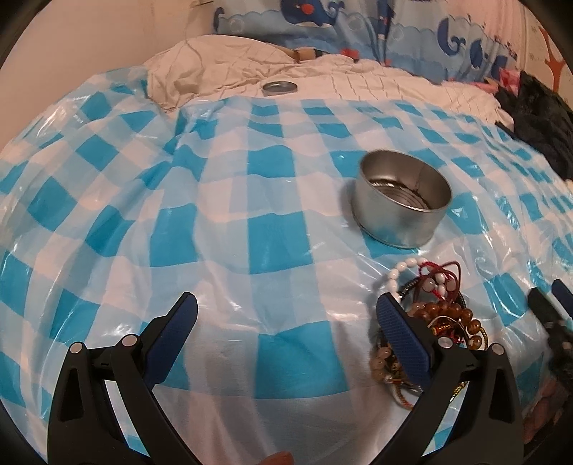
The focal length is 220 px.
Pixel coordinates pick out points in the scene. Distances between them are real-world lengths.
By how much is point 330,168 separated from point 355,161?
0.04 meters

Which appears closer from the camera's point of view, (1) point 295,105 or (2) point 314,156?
(2) point 314,156

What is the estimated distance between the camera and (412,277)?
0.536 feet

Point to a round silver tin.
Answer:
(400, 200)

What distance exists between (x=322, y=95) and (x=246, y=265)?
0.51 metres

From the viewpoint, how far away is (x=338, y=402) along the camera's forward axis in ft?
0.33

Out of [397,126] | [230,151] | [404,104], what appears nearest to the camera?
[230,151]

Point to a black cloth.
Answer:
(537, 129)

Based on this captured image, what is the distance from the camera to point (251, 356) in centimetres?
13.1

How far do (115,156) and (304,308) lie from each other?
325 millimetres

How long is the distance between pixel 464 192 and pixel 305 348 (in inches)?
10.15

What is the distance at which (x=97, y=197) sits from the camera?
0.20 m

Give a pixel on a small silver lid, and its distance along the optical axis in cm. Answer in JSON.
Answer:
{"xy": [279, 86], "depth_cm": 54.0}

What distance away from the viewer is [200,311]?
15.3 cm

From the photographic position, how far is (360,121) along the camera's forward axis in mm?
348

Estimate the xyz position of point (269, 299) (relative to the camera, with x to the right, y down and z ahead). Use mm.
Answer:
(-12, 51, 166)

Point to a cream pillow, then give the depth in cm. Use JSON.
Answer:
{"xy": [214, 68], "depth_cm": 59.2}

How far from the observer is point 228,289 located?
16.6 cm

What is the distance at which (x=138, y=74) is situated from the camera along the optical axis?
320mm

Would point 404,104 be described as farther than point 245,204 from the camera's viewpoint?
Yes

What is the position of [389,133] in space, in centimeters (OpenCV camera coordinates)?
(17.0, -16.1, 30.2)
